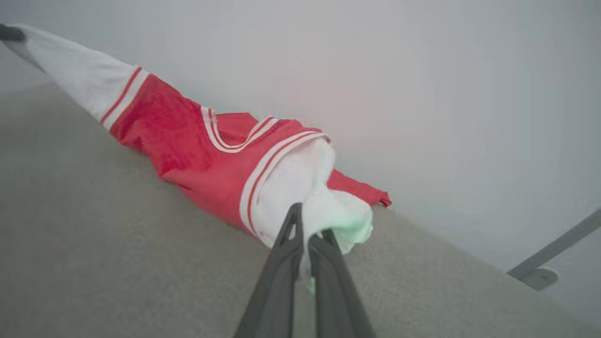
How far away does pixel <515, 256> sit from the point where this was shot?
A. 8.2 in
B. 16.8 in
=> B
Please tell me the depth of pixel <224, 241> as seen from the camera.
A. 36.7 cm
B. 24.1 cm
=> B
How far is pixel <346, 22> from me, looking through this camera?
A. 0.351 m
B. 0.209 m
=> A
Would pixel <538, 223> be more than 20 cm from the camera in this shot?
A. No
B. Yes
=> B
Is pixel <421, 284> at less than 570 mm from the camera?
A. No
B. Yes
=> B
